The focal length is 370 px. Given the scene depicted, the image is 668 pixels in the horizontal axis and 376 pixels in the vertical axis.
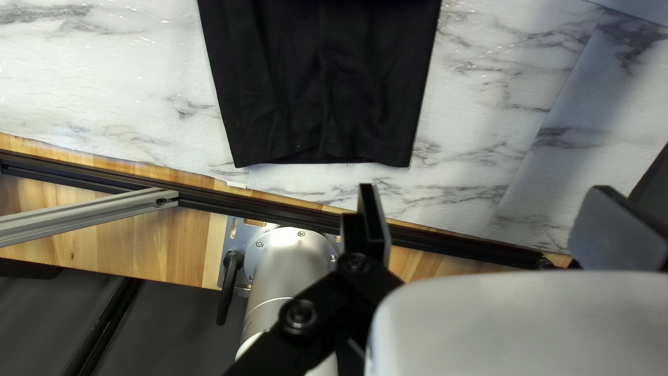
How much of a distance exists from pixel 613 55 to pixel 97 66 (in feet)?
1.72

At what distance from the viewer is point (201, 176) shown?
0.43 meters

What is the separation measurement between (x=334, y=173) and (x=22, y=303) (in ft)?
2.70

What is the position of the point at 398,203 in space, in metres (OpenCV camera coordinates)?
(0.092, 0.016, 0.452)

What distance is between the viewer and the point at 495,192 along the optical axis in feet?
1.47

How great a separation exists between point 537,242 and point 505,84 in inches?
8.91

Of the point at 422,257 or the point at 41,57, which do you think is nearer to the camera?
the point at 41,57

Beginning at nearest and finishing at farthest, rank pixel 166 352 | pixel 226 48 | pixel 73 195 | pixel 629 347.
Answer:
pixel 629 347 → pixel 226 48 → pixel 73 195 → pixel 166 352

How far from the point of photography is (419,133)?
1.344ft

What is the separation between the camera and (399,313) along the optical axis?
0.07m

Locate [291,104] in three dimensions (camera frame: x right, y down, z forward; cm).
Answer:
(-3.3, -8.9, 38.5)

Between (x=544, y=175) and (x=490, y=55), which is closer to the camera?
(x=490, y=55)

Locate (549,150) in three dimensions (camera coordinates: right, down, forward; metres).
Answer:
(0.262, -0.046, 0.424)

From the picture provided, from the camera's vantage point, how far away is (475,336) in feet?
0.22

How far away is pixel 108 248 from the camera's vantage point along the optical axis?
1.564 ft

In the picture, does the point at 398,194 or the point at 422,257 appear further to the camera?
the point at 422,257

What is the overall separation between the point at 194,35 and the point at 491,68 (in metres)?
0.30

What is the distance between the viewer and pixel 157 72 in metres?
0.37

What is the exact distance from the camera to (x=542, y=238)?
0.48m

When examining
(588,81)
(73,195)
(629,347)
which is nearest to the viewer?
(629,347)

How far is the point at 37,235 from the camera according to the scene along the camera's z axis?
33.1 centimetres

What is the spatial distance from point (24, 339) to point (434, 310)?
38.05 inches
